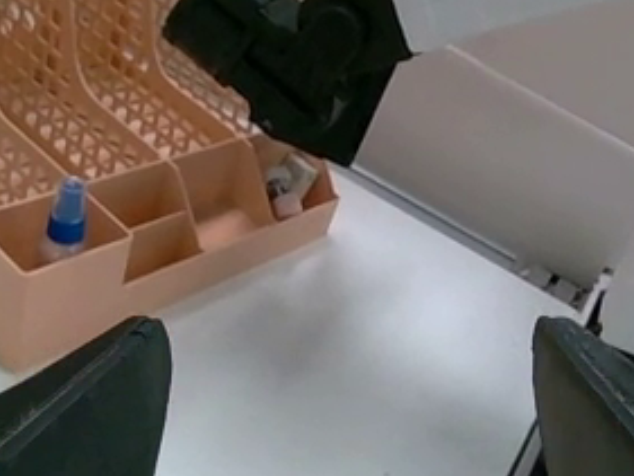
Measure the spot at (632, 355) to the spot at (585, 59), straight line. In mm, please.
369 millimeters
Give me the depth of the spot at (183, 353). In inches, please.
26.0 inches
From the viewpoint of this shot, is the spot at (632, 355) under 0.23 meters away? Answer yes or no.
no
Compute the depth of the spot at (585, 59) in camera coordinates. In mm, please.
822 millimeters
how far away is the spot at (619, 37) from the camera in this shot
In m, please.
0.797 meters
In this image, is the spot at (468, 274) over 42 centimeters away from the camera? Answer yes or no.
yes
